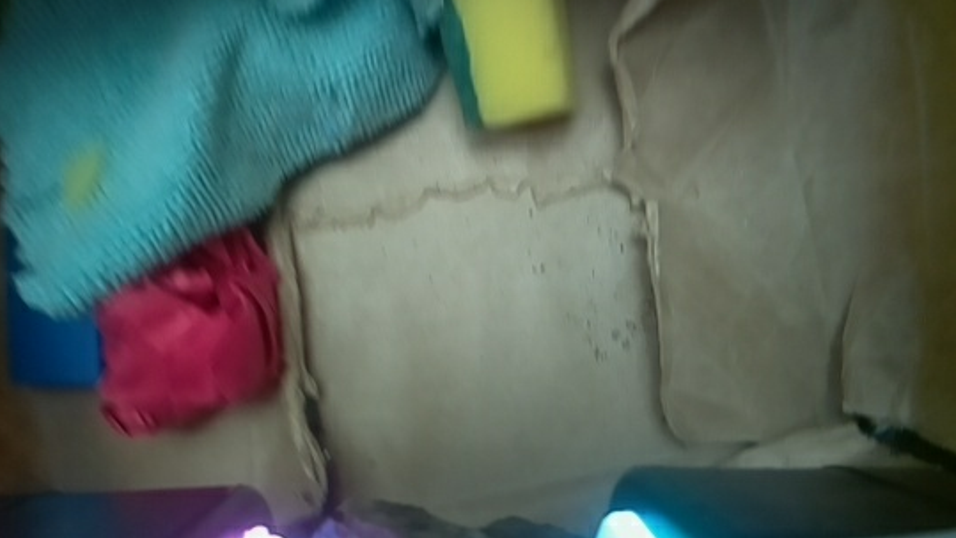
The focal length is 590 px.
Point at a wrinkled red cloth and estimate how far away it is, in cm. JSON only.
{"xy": [192, 331], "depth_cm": 13.4}
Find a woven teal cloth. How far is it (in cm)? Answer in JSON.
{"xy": [199, 84], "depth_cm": 12.9}
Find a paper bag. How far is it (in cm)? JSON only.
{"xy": [758, 242], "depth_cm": 16.5}
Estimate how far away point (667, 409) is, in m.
0.165
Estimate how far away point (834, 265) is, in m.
0.162
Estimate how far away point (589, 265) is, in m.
0.171
